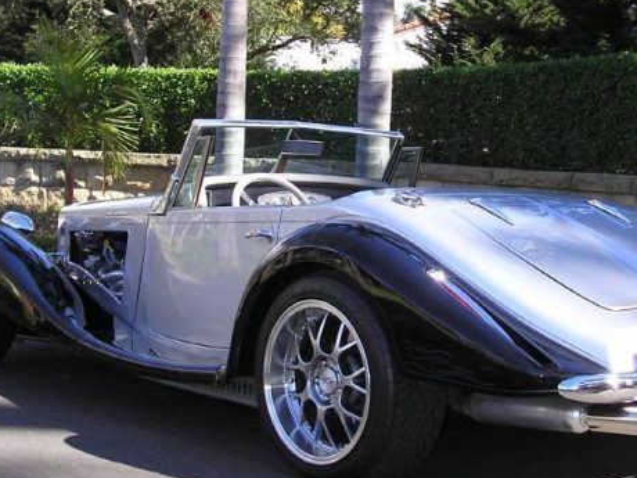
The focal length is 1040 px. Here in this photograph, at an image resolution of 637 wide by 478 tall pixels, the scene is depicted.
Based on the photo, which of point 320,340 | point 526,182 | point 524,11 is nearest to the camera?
point 320,340

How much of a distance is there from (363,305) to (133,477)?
1227 mm

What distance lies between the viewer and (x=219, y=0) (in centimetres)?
2394

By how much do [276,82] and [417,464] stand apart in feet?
38.3

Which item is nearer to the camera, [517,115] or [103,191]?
[517,115]

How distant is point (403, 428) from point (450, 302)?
1.66 ft

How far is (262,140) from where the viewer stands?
18.9 feet

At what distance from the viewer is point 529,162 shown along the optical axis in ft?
38.6

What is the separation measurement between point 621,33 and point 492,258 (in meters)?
14.1

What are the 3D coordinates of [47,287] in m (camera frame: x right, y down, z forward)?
(-1.44, 0.26, 5.60)

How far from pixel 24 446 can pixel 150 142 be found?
1177 cm

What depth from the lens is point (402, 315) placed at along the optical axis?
12.2 ft

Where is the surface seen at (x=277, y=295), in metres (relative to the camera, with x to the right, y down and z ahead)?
(-0.17, 0.23, 4.31)

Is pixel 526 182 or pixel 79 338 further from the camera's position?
pixel 526 182

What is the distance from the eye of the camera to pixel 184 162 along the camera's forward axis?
520 centimetres

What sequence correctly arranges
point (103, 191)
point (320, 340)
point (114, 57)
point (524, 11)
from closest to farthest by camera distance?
1. point (320, 340)
2. point (103, 191)
3. point (524, 11)
4. point (114, 57)

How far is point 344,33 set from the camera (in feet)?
92.2

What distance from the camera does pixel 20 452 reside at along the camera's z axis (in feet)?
15.0

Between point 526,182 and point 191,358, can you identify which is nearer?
point 191,358

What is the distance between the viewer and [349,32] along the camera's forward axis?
1100 inches

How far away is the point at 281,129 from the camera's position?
5.74 m

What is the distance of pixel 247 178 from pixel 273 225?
2.72ft

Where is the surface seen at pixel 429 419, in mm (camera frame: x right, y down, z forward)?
(411, 662, 3835)
